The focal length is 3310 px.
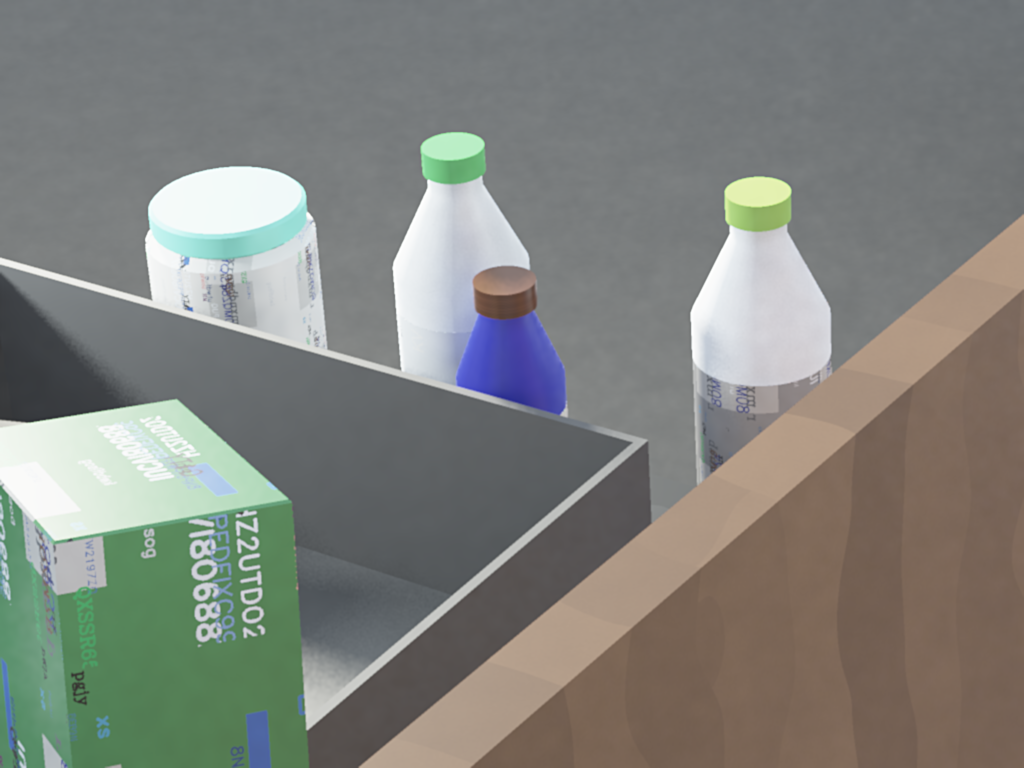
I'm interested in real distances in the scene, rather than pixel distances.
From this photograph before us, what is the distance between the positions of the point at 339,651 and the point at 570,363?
6.350 ft

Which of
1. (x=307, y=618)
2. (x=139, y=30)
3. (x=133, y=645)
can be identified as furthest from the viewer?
(x=139, y=30)

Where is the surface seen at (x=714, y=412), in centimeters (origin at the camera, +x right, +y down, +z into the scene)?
(9.5, 1.3, 155.0)

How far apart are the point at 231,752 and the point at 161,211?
86.4cm

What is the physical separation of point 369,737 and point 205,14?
10.224 ft

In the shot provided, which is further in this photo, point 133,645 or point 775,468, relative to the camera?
point 133,645

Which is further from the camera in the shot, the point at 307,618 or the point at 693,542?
the point at 307,618

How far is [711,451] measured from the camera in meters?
1.56

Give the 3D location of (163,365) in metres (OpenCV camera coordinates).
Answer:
(-0.175, -0.009, 1.660)

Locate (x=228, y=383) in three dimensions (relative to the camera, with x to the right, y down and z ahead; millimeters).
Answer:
(-140, 0, 1638)

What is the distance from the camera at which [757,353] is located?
152.3cm

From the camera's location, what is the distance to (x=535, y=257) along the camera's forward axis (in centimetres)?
372.0

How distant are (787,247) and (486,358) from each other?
15.0cm

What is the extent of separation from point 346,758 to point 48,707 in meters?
0.50

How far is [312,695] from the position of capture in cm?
154.7

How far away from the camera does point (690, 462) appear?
3310 mm

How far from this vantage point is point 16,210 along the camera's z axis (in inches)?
153.69

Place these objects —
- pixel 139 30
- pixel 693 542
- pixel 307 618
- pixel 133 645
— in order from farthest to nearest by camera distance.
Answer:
pixel 139 30, pixel 307 618, pixel 133 645, pixel 693 542

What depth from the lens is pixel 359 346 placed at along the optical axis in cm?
356.2

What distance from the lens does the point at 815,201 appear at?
3803mm

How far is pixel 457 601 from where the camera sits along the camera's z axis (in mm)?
1395

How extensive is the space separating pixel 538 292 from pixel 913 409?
283.3 cm
